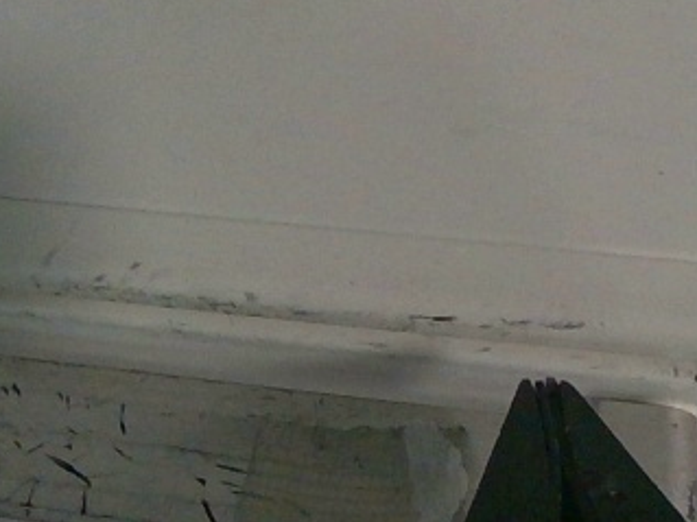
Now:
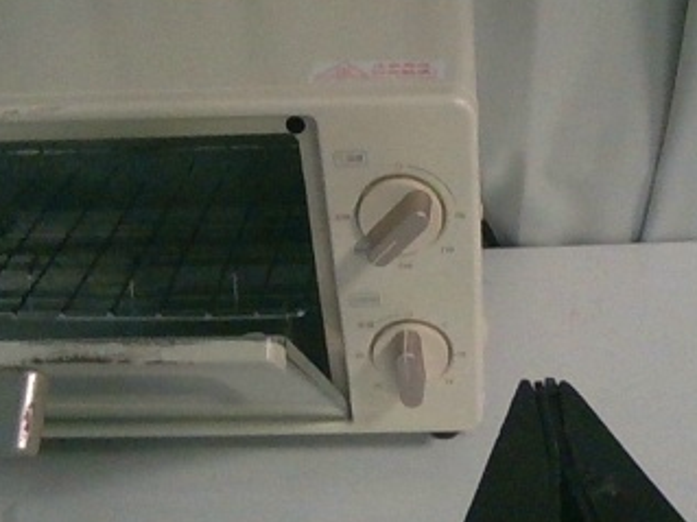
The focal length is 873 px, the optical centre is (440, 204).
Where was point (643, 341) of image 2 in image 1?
out of view
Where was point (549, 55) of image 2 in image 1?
out of view
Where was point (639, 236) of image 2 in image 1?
out of view
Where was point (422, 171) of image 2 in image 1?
out of view
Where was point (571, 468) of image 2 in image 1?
on the gripper
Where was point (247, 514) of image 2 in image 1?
out of view
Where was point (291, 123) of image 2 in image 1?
out of view
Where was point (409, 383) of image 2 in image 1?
out of view
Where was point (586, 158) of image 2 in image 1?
out of view
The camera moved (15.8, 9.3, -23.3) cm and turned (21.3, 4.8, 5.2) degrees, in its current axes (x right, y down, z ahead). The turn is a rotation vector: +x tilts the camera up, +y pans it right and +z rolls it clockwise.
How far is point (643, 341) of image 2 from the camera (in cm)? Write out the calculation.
Same point in image 1: out of view, so can't triangulate
Estimated depth: about 51.6 cm
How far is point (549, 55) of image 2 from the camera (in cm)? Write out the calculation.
Same point in image 1: out of view, so can't triangulate
Estimated depth: about 51.8 cm
